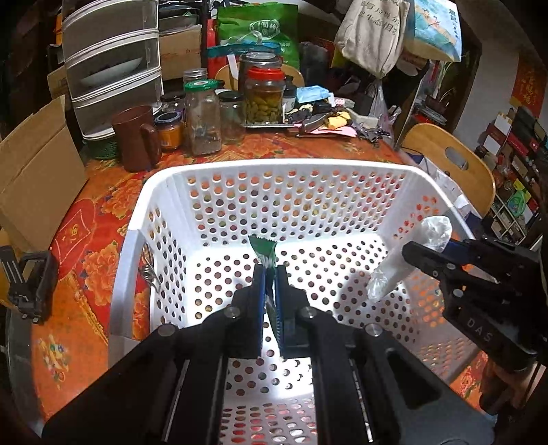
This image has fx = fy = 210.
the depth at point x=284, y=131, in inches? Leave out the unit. 19.0
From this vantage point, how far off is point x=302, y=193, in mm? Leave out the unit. 213
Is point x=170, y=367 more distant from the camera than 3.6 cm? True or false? True.
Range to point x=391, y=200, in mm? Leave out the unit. 236
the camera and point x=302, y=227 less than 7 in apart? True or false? False.
